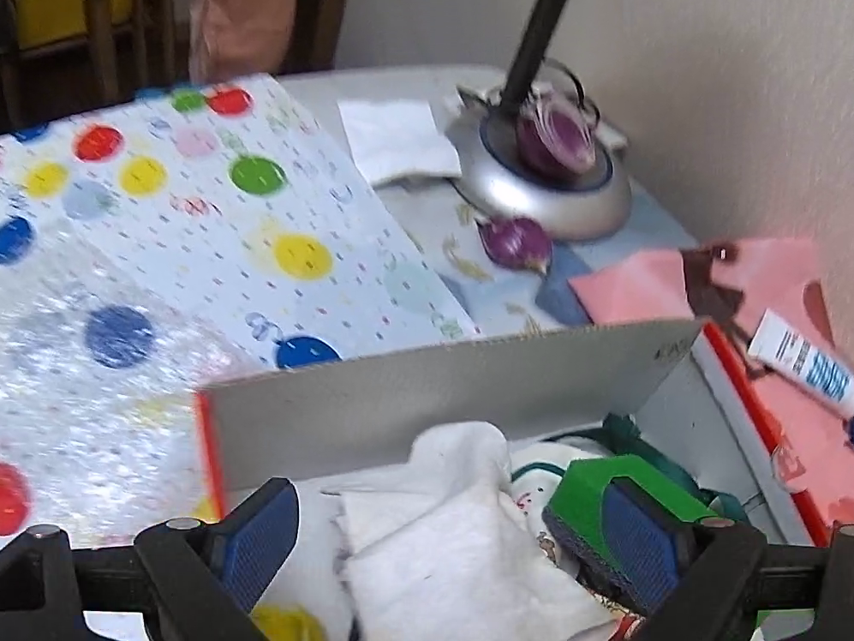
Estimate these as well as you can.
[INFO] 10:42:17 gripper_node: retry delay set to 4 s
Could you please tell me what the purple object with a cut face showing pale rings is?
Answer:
Half a red onion
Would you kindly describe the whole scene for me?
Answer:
A gripper with two blue-padded fingers is held over an open box containing a white cloth, a green sponge-like block and other items. The box sits on a cluttered table with a sheet printed with colourful balloons, some clear plastic wrap, pieces of red onion, a white tube and a pink item. A lamp with a silver base stands near the wall.
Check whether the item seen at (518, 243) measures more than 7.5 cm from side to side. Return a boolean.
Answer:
false
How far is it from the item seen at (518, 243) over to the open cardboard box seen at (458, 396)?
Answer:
roughly 18.1 cm
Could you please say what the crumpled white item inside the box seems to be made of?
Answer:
Fabric
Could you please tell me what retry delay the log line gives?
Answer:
4 s
